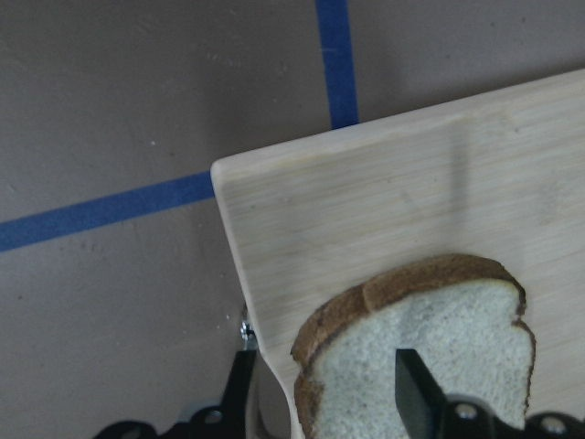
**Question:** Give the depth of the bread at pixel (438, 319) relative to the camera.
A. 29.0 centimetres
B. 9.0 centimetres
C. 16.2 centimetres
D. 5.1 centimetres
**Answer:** C.

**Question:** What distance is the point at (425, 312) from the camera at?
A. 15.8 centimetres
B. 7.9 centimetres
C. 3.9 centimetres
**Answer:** A.

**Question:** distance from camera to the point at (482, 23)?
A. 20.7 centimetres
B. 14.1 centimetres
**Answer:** B.

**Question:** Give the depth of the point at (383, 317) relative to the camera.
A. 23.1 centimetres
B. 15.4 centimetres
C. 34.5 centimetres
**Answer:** B.

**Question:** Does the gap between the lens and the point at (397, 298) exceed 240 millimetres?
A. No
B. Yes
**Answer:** A.

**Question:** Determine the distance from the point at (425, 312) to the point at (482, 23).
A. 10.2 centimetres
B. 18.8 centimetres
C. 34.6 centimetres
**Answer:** A.

